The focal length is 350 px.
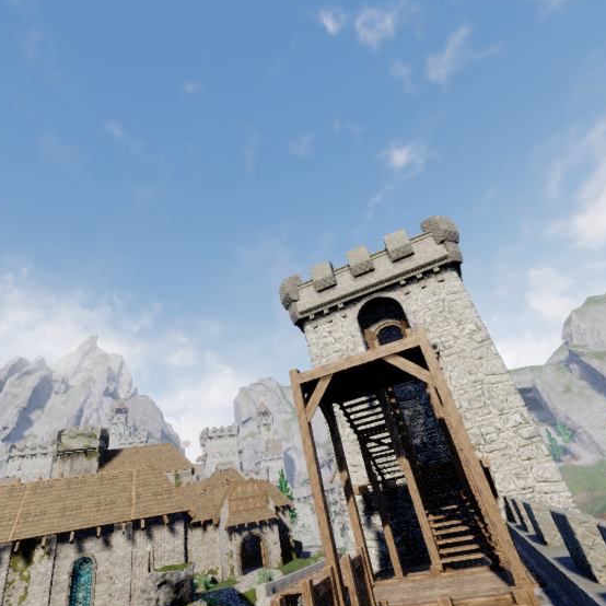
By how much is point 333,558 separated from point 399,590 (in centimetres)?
242

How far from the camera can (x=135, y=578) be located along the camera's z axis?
1889 cm

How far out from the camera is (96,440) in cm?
5646

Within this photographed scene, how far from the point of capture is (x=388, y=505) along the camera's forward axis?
16757 mm

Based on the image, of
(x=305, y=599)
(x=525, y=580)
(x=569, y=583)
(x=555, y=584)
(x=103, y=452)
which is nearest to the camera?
(x=305, y=599)

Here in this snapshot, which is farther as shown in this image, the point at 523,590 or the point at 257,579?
the point at 257,579

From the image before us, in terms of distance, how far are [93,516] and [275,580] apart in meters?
18.1

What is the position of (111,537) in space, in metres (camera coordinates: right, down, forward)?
(-11.30, 13.84, 19.48)

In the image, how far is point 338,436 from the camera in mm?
12268

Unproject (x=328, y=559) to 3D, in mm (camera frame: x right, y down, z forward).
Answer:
(621, 6210, 8182)

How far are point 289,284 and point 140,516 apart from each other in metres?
17.1

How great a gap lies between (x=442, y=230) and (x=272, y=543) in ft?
122

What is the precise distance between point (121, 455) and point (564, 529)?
67898 mm

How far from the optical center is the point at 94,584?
18012mm

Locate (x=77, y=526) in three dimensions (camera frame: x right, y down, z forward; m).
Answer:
(-12.92, 12.81, 18.87)

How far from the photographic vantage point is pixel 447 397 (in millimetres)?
8795

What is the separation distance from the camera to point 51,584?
1744 centimetres

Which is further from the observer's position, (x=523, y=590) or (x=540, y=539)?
(x=540, y=539)

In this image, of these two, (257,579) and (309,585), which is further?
(257,579)

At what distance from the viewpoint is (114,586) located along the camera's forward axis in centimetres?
1821

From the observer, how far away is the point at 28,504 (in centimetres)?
1935

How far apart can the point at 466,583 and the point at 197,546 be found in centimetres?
3889

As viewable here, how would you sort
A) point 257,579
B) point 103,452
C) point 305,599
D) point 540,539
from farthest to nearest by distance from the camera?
point 103,452 > point 257,579 > point 540,539 > point 305,599
